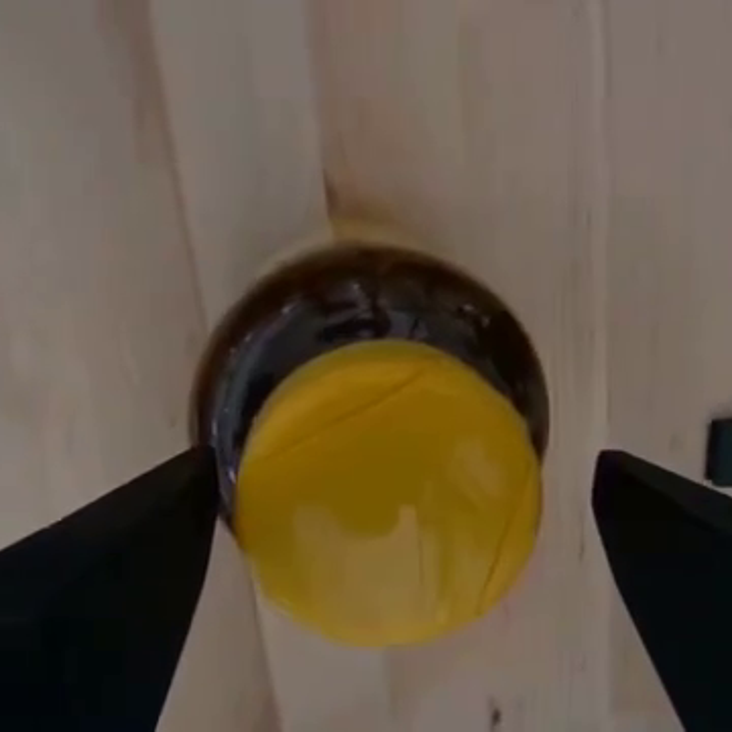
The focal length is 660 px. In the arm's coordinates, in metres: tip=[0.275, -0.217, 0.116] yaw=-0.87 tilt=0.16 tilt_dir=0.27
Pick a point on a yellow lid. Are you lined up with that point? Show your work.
Yellow lid: pixel (385, 489)
Where the gripper would land: (419, 486)
Offset right in the image ~ -0.008 m
Offset up in the image ~ 0.006 m
Image right, in the arm's axes = (cos(yaw), sin(yaw)) = (cos(-0.87), sin(-0.87)) = (0.645, -0.764)
Image up, in the arm's axes = (-sin(yaw), cos(yaw)) = (0.764, 0.645)
Move = offset right * image right + offset up * image up = -0.008 * (0.645, -0.764) + 0.006 * (0.764, 0.645) = (-0.001, 0.010) m
Goal = tip + move = (0.275, -0.217) + (-0.001, 0.010) = (0.274, -0.207) m
Length of the move = sqrt((-0.001)**2 + 0.010**2) = 0.010 m
Lined up (within 0.02 m)? 0.010 < 0.02, so yes
